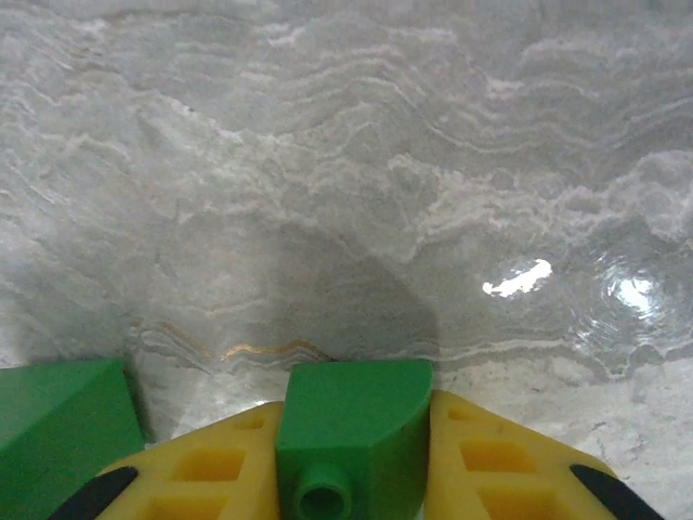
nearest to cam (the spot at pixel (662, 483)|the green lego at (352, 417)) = the green lego at (352, 417)
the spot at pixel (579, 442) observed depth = 10.0 centimeters
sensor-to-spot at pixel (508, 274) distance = 9.1 centimeters
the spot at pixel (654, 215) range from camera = 8.6 centimeters
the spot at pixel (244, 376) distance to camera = 10.1 centimeters
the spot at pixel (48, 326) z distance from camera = 10.1 centimeters
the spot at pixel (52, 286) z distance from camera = 9.9 centimeters
